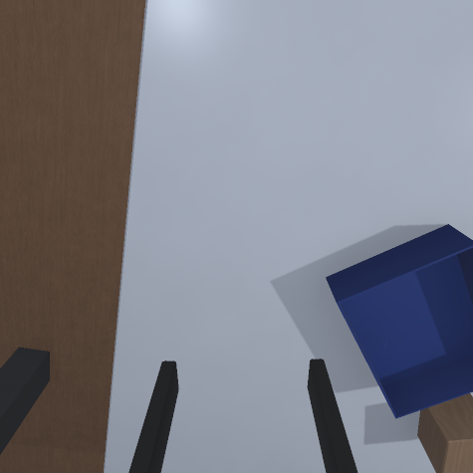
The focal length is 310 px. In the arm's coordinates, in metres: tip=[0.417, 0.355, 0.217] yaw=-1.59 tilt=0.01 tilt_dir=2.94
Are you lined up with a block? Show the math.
Block: pixel (459, 439)
Where the gripper would land: (243, 191)
Offset right in the picture ≈ 0.219 m
Offset up in the picture ≈ -0.245 m
Picture right, in the arm's axes = (cos(yaw), sin(yaw)) = (cos(-1.59), sin(-1.59)) = (-0.019, -1.000)
Picture up, in the arm's axes = (-sin(yaw), cos(yaw)) = (1.000, -0.019)
Move = offset right * picture right + offset up * picture up = 0.219 * (-0.019, -1.000) + (-0.245) * (1.000, -0.019) = (-0.249, -0.214) m
New position = tip + move = (0.417, 0.355) + (-0.249, -0.214) = (0.168, 0.141) m
Distance to move = sqrt((-0.249)^2 + (-0.214)^2) = 0.328 m
Lined up (within 0.02 m)? 0.328 >= 0.02, so no
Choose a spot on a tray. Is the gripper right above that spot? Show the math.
Tray: pixel (424, 320)
Where the gripper would land: (243, 191)
Offset right in the picture ≈ 0.184 m
Offset up in the picture ≈ -0.134 m
Picture right, in the arm's axes = (cos(yaw), sin(yaw)) = (cos(-1.59), sin(-1.59)) = (-0.019, -1.000)
Picture up, in the arm's axes = (-sin(yaw), cos(yaw)) = (1.000, -0.019)
Move = offset right * picture right + offset up * picture up = 0.184 * (-0.019, -1.000) + (-0.134) * (1.000, -0.019) = (-0.137, -0.181) m
New position = tip + move = (0.417, 0.355) + (-0.137, -0.181) = (0.280, 0.174) m
Distance to move = sqrt((-0.137)^2 + (-0.181)^2) = 0.227 m
Lined up (within 0.02 m)? 0.227 >= 0.02, so no
